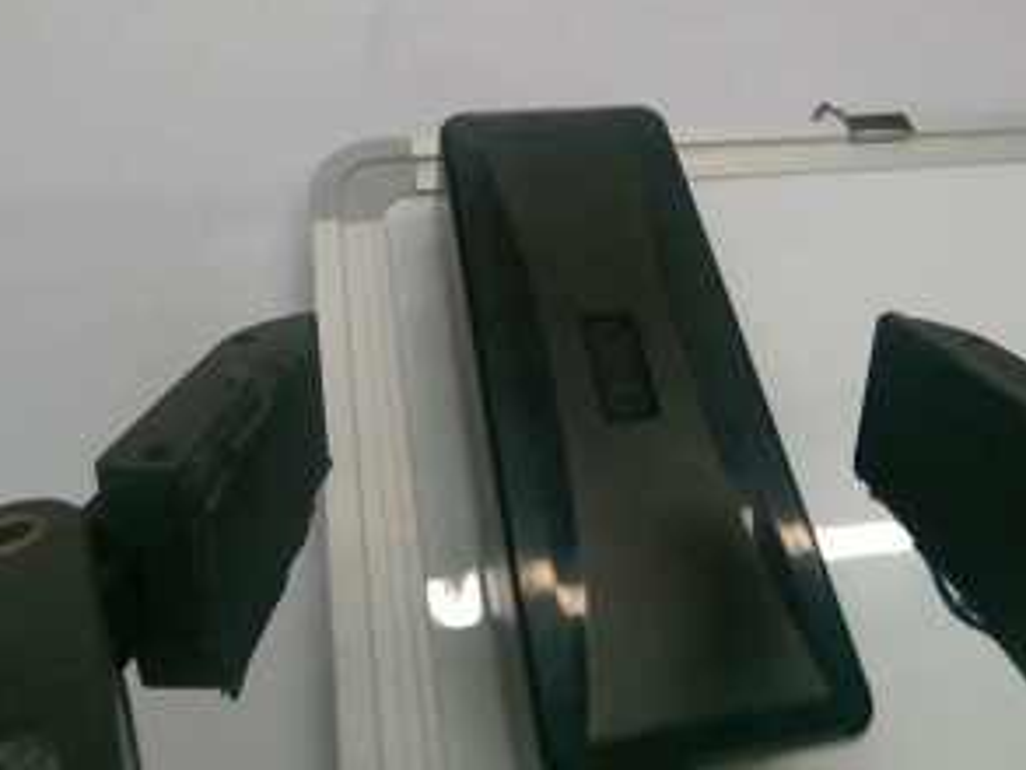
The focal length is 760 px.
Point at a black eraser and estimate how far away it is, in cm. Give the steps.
Position in the image: (632, 418)
Edges: (492, 454), (765, 406)
Apparent size = √((765 − 492)² + (454 − 406)²) = 277 px
Real size ≈ 4.8 cm
Distance = focal length × real size / apparent size = 760 × 4.8 / 277 = 13.2 cm
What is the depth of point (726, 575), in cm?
11.7
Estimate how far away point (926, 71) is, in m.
0.246
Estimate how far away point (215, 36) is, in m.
0.220
